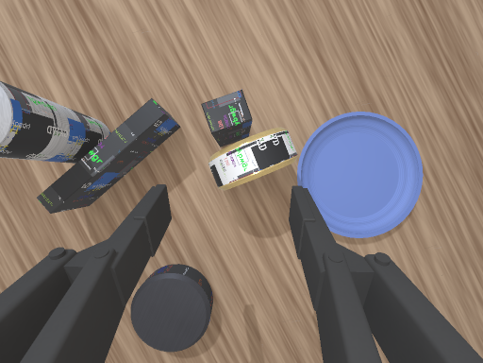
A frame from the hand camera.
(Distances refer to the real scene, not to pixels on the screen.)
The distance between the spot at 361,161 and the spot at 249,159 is 157 mm.
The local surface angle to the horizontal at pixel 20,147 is 90 degrees.
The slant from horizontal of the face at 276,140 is 34 degrees.
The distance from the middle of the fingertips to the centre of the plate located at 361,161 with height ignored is 143 mm.
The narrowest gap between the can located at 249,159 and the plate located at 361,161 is 17 mm.
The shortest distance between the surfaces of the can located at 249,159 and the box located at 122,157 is 56 mm.
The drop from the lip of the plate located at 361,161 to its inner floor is 9 mm.
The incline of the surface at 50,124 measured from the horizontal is 90 degrees.
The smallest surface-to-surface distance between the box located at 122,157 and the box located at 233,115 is 38 mm.
